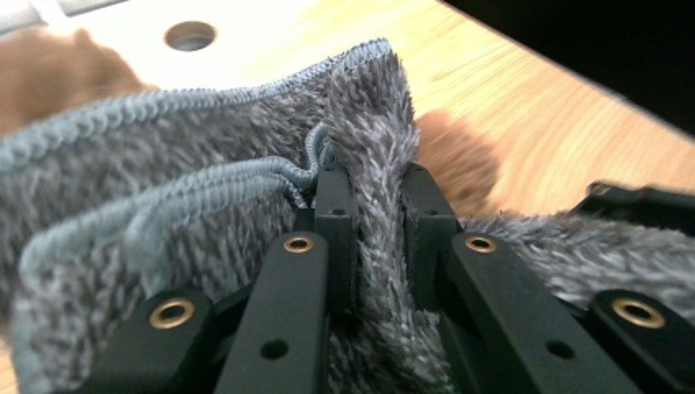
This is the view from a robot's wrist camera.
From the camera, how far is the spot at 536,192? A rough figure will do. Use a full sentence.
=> The camera sees the spot at 536,192 at a depth of 26cm.
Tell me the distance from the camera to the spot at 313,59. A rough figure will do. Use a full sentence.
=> The distance from the camera to the spot at 313,59 is 33cm.
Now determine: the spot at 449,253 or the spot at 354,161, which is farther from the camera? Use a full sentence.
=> Comparing the spot at 449,253 with the spot at 354,161, the object at greater depth is the spot at 354,161.
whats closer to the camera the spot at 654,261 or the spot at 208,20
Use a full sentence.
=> Between the spot at 654,261 and the spot at 208,20, the one more in the foreground is the spot at 654,261.
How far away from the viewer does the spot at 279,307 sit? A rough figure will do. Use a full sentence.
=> Seen from the camera, the spot at 279,307 lies at a depth of 6cm.
